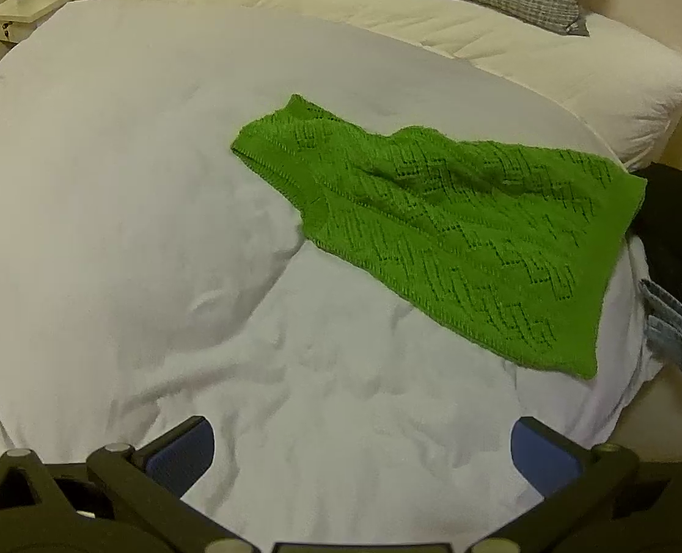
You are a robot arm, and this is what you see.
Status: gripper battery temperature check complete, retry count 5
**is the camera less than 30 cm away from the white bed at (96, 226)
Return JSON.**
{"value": false}

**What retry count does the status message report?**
The status message reports a retry count of 5.

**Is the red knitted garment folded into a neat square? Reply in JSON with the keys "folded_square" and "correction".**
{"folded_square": false, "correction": "The knitted garment is green, not red, and it is spread out rather than folded into a square."}

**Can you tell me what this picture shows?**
A sleeveless-looking knitted garment with an openwork pattern lies spread out on pale bedding, with the two jaws of a gripper in the foreground.

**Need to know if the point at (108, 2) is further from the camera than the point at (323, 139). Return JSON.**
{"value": true}

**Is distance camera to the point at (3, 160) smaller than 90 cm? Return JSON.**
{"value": true}

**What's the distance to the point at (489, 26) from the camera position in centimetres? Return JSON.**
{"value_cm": 64.8}

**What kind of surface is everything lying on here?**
A bed with a pale cover

